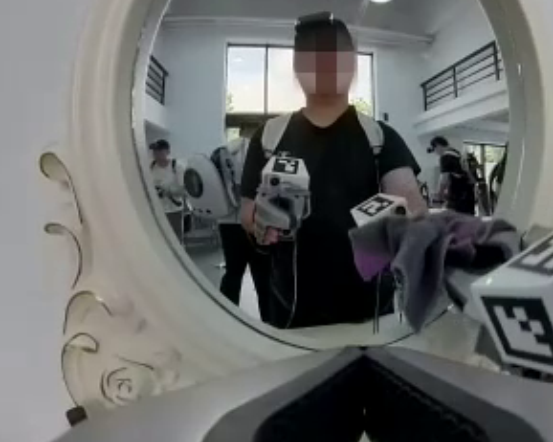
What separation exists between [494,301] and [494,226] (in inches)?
6.03

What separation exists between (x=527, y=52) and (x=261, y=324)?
18.29 inches

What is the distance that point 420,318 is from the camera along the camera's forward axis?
26.4 centimetres

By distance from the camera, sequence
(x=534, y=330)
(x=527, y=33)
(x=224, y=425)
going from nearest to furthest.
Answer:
(x=224, y=425), (x=534, y=330), (x=527, y=33)

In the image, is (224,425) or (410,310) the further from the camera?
(410,310)

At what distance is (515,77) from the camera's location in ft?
0.865

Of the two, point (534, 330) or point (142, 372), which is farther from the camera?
point (142, 372)

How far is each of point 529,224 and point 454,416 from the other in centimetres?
33.2

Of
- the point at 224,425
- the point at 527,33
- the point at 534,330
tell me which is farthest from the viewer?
the point at 527,33

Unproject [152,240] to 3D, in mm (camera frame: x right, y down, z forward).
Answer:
(-110, 17, 261)

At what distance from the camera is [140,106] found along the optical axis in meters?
0.280

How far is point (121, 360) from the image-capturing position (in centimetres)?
27.3

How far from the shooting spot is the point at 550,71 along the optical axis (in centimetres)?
22.7

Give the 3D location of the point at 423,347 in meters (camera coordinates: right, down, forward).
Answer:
(0.160, 0.148, 0.284)

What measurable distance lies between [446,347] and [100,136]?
1.334 feet

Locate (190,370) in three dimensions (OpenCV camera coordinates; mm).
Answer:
(-90, 146, 279)

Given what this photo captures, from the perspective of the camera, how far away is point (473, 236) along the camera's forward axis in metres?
0.251

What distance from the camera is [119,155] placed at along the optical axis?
9.66 inches

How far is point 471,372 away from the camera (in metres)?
0.070

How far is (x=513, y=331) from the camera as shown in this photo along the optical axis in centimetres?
13.0

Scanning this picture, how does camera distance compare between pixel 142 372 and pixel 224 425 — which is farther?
pixel 142 372

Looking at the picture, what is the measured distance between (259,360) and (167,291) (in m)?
0.106

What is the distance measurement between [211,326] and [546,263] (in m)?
0.269
